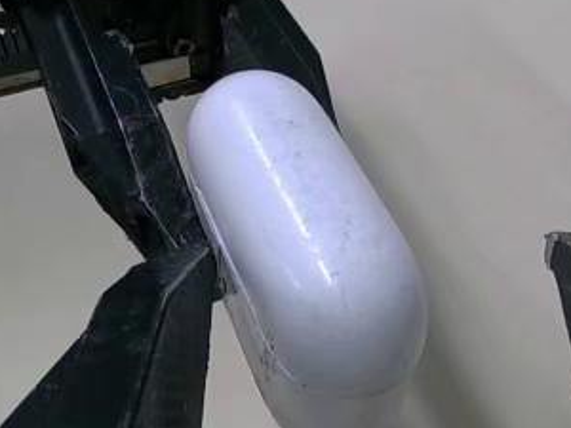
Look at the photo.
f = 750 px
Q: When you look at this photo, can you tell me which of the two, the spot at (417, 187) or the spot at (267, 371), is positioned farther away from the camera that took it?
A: The spot at (417, 187)
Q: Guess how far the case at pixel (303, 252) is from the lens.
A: About 3.5 inches
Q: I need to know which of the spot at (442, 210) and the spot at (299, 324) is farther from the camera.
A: The spot at (442, 210)
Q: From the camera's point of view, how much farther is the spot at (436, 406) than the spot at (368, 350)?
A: About 5.8 inches
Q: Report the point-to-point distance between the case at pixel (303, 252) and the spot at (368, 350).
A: About 0.5 inches
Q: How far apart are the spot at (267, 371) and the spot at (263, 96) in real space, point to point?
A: About 1.7 inches
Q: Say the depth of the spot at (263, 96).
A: About 4.5 inches
